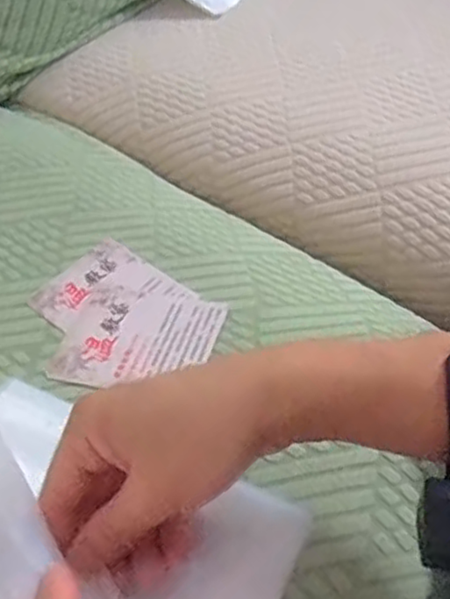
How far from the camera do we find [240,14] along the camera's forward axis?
2.231ft

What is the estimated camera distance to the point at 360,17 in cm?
65.6

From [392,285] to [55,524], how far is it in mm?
296

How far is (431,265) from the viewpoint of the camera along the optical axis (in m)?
0.491

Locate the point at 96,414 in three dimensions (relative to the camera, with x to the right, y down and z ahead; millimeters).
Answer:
(-58, 52, 320)

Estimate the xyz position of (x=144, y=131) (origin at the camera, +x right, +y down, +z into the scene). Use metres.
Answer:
(-0.072, -0.151, 0.608)

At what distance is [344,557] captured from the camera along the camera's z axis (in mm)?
363

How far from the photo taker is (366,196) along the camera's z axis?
1.704 feet

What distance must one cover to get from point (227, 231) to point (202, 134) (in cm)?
11.3

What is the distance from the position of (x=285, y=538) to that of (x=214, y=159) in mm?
325

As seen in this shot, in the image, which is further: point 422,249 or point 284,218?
point 284,218

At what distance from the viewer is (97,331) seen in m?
0.462

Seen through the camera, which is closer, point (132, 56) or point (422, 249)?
point (422, 249)

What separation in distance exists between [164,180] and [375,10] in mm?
282

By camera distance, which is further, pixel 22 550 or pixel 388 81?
pixel 388 81

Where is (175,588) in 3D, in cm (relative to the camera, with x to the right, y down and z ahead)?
(-2.4, 14.1, 34.6)

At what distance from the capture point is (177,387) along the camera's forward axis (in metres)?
0.310

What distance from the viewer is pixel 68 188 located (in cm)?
56.3

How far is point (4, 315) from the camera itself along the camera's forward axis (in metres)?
0.478

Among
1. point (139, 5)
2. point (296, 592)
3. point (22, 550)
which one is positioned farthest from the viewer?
point (139, 5)

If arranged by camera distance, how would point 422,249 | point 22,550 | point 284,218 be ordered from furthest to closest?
1. point 284,218
2. point 422,249
3. point 22,550

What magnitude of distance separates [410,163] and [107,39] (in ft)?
1.135
